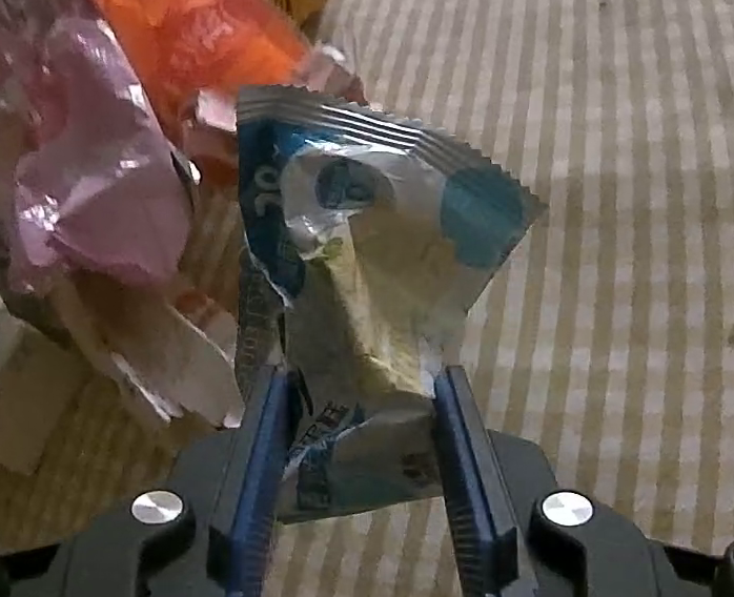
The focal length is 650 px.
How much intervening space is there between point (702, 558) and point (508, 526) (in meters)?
0.029

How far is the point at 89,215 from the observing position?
162 mm

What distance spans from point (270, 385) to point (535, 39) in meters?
0.178

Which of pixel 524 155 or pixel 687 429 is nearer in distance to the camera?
pixel 687 429

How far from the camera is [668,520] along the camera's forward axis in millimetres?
134

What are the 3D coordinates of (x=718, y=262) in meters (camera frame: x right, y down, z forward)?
(0.095, -0.008, 0.157)

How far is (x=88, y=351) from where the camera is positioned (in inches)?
7.23

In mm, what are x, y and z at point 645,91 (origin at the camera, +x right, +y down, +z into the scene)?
(92, -66, 191)

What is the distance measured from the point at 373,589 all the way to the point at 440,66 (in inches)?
7.22

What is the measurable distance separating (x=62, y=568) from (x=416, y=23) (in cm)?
24.2

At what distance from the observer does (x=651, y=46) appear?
0.652 ft

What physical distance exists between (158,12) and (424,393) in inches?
6.36

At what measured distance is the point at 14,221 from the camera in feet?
0.522

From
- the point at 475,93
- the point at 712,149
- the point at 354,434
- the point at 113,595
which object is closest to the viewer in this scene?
the point at 113,595

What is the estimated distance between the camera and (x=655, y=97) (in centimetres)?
18.8

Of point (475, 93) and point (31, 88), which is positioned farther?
point (475, 93)

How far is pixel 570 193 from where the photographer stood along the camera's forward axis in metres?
0.185

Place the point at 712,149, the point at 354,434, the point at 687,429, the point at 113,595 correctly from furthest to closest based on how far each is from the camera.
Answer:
the point at 712,149
the point at 687,429
the point at 354,434
the point at 113,595

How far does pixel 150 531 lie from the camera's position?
74 millimetres

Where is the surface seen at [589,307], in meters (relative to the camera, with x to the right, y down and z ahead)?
(0.060, 0.003, 0.167)

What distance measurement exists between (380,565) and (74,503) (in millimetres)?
116

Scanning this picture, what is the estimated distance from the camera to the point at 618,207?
176 mm
